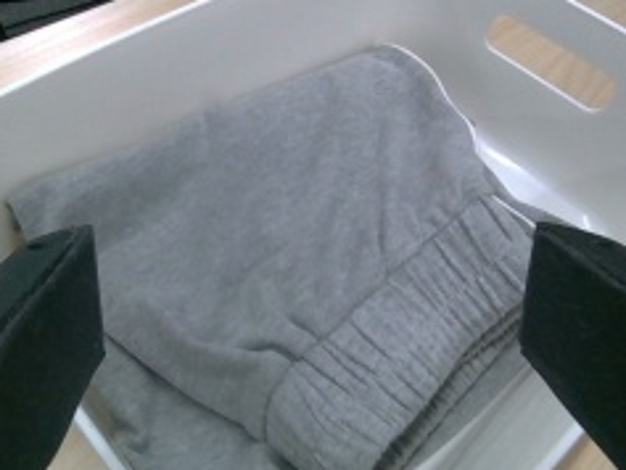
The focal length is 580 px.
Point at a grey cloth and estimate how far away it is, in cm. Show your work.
Pixel: (313, 241)
Edges: (100, 386), (503, 206)
Apparent span = sqrt((503 - 100)^2 + (386 - 206)^2) = 441 px
Real span: about 17.7 cm
Depth = focal length * real span / apparent span = 580 * 17.7 / 441 = 23.3 cm
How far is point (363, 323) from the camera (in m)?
0.219
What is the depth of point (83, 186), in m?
0.236
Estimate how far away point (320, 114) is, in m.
0.292
